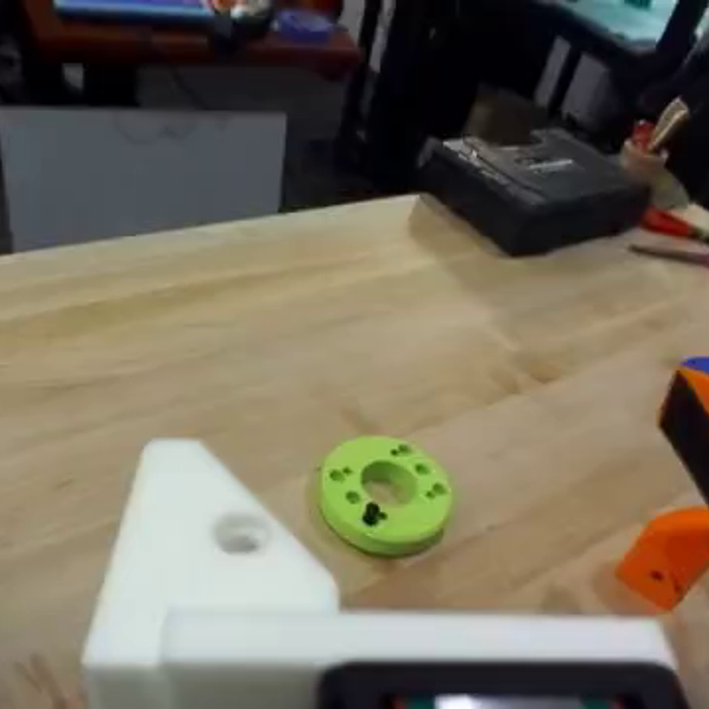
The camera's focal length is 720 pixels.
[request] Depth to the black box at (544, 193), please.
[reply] 76.6 centimetres
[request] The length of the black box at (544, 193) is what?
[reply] 24.0 centimetres
